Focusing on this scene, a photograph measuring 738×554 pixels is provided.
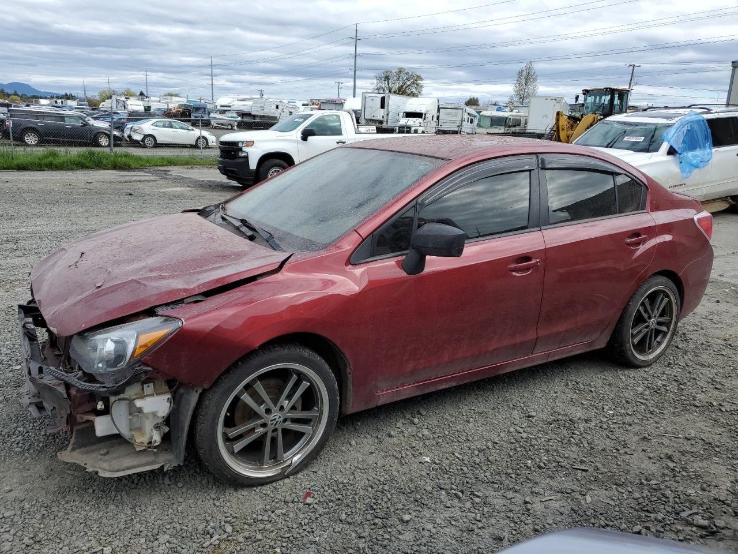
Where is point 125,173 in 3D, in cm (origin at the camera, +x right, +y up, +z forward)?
(-651, 276, 1642)

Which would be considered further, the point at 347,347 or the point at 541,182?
the point at 541,182

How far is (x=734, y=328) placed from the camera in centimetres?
548

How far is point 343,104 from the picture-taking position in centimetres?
4762

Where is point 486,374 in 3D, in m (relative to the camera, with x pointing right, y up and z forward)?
(0.73, -0.60, 3.80)

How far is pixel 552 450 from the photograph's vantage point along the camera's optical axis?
3463 mm

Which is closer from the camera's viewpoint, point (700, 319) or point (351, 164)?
point (351, 164)

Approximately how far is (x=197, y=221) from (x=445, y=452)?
6.87 ft

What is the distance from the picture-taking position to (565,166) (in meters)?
4.04

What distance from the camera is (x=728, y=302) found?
625cm

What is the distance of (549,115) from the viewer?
153 feet

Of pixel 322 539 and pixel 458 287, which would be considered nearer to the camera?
pixel 322 539

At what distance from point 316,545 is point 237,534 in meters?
0.36

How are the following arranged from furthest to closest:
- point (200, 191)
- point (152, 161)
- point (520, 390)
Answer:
point (152, 161)
point (200, 191)
point (520, 390)

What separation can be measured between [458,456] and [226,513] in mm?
1273

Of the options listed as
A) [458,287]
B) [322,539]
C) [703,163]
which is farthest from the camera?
[703,163]

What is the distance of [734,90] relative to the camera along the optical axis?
658 inches

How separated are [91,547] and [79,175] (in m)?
14.8

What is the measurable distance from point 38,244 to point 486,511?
6645 millimetres

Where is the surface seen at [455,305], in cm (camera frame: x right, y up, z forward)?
(49, -16, 343)

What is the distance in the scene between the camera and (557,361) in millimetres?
4730

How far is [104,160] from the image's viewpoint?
1753cm

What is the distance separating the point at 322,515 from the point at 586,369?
8.42ft
